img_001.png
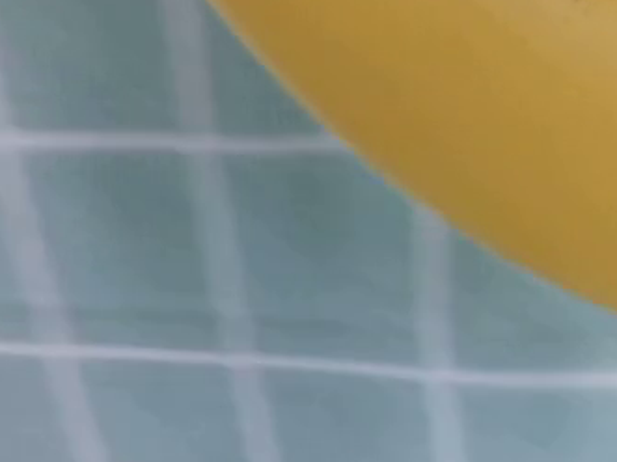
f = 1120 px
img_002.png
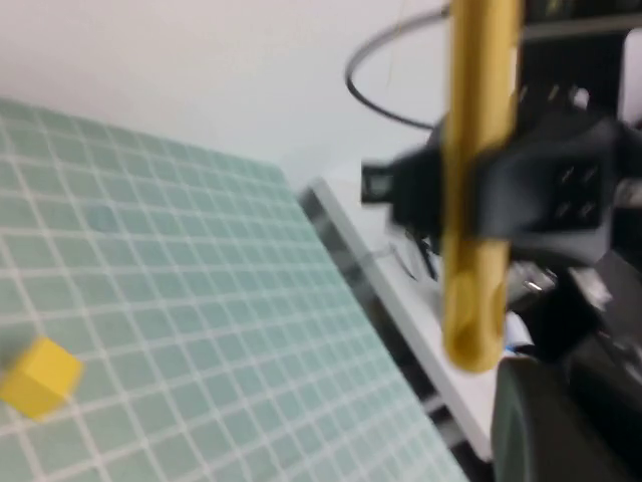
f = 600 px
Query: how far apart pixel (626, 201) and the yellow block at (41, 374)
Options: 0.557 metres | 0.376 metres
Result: 0.376 metres
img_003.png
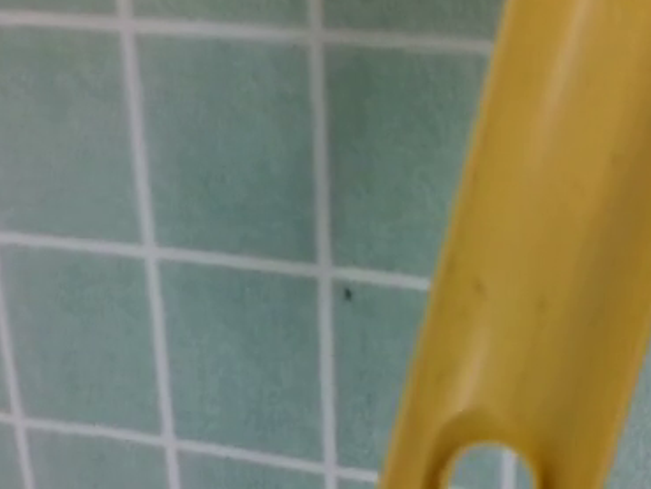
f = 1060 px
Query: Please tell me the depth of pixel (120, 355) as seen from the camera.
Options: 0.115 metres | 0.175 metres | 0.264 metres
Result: 0.264 metres
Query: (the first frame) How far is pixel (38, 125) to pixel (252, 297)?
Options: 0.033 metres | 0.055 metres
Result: 0.055 metres
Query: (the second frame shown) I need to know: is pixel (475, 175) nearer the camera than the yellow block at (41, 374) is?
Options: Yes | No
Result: Yes
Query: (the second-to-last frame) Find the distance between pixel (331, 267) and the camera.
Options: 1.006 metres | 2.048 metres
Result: 1.006 metres
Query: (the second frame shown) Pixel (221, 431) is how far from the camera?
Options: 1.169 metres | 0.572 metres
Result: 0.572 metres
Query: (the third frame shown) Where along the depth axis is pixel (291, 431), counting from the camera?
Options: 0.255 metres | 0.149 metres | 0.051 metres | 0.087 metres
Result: 0.255 metres
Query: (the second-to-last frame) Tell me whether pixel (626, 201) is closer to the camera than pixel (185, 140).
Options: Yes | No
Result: Yes
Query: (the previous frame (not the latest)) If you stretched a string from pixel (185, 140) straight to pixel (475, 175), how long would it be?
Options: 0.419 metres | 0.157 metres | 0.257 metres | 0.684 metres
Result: 0.684 metres
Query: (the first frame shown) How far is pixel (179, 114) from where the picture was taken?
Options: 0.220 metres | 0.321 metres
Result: 0.220 metres
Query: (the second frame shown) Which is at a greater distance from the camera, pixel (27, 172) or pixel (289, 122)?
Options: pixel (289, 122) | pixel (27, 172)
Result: pixel (289, 122)
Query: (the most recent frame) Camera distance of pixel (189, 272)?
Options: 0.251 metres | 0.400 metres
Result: 0.251 metres
